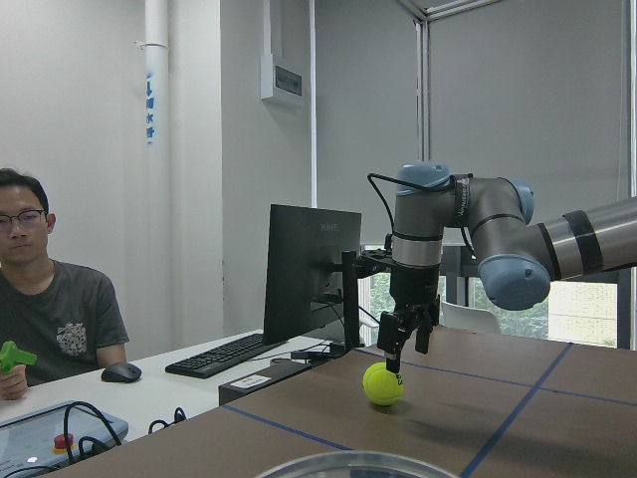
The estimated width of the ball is 6.6cm.
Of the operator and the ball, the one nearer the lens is the ball.
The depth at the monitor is 119.6cm.
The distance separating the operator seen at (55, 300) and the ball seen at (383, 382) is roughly 99.8cm.
